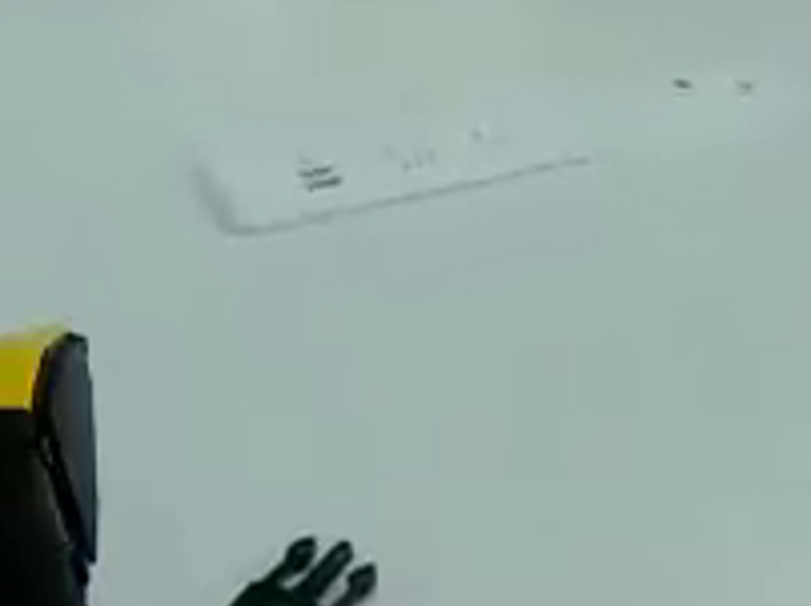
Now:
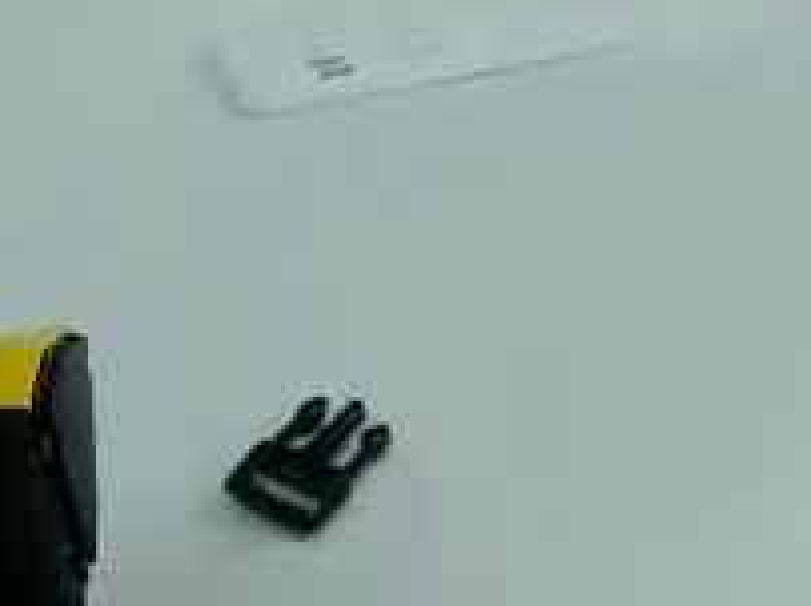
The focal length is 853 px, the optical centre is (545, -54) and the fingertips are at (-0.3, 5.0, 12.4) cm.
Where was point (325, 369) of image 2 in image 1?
[314, 506]
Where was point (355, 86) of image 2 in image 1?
[345, 197]
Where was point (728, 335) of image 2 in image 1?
[713, 459]
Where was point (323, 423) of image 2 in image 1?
[311, 562]
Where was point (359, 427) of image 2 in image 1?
[346, 567]
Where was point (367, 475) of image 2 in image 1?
out of view
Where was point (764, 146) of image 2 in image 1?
[755, 256]
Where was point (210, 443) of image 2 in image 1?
[205, 584]
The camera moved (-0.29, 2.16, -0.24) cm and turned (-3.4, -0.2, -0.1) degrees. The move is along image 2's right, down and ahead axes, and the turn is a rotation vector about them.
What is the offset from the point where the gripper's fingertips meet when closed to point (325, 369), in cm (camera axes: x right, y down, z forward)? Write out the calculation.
In image 1: (314, 506)
Lens distortion: too large to triangulate
Estimated depth ≈ 16.4 cm
Right of the camera ≈ -4.8 cm
Down from the camera ≈ 9.2 cm
From the fingertips = (right, down, depth) − fingertips = (-4.8, 9.2, 16.4) − (-0.3, 5.0, 12.4) = (-4.5, 4.2, 4.0) cm
Between the fingers? no
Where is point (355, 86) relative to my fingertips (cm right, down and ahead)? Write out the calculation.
In image 1: (345, 197)
Lens distortion: too large to triangulate
Estimated depth ≈ 31.1 cm
Right of the camera ≈ -7.1 cm
Down from the camera ≈ 5.2 cm
From the fingertips = (right, down, depth) − fingertips = (-7.1, 5.2, 31.1) − (-0.3, 5.0, 12.4) = (-6.8, 0.2, 18.7) cm
Between the fingers? no
